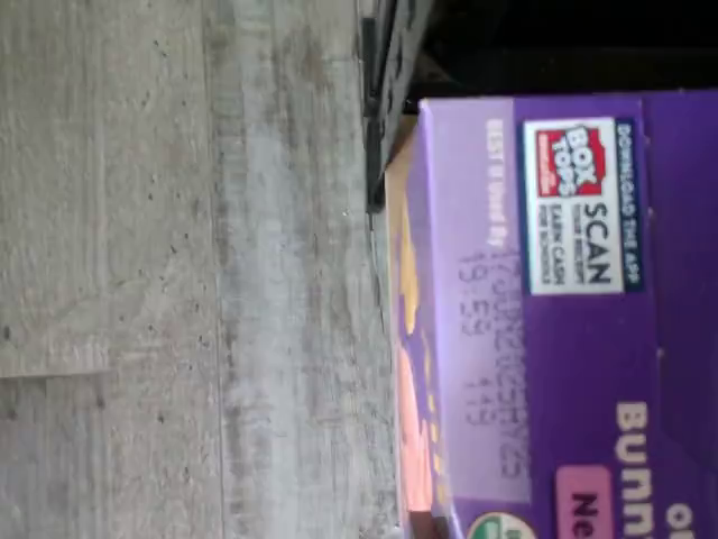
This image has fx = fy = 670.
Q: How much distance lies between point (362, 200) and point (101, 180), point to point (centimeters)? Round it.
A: 14 cm.
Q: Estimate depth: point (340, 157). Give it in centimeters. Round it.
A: 38 cm.
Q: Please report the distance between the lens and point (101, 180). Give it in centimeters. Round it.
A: 37 cm.
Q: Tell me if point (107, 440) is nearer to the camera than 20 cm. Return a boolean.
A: False
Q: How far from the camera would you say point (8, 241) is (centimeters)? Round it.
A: 36 cm.
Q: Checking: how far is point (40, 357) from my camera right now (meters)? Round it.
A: 0.36 m.
